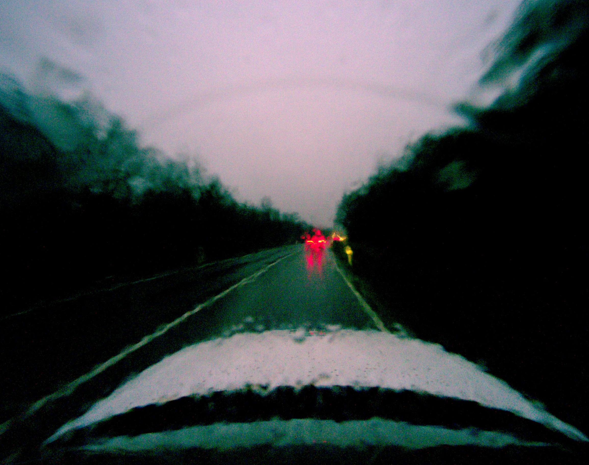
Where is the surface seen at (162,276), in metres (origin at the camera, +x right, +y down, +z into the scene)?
(-5.48, 1.82, 10.50)

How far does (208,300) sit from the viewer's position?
240 inches

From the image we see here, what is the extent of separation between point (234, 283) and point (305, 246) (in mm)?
22558

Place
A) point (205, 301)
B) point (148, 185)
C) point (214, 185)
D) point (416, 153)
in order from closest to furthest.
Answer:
point (416, 153), point (205, 301), point (148, 185), point (214, 185)

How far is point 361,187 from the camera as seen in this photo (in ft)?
99.0

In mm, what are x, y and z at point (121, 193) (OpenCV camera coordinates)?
(-17204, -3826, 25491)

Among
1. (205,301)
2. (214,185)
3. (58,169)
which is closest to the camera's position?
(205,301)

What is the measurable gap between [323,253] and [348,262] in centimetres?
1541

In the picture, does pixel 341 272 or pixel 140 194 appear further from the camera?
pixel 140 194

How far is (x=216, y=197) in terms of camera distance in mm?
32736

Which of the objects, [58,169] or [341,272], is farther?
[58,169]

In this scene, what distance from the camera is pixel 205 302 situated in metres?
5.92

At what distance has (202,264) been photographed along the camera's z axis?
15.3 m

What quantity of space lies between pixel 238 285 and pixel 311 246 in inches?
866

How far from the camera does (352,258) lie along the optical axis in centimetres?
1460

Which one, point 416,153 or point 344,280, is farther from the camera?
point 344,280

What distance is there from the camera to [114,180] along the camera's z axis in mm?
19329

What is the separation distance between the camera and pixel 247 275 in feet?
31.4

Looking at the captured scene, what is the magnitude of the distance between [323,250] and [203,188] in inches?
691

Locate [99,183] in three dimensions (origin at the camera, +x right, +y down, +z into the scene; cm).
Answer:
(-1617, -399, 2134)

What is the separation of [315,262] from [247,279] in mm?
20973

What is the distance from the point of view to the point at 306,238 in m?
30.0

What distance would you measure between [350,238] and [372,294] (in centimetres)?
793
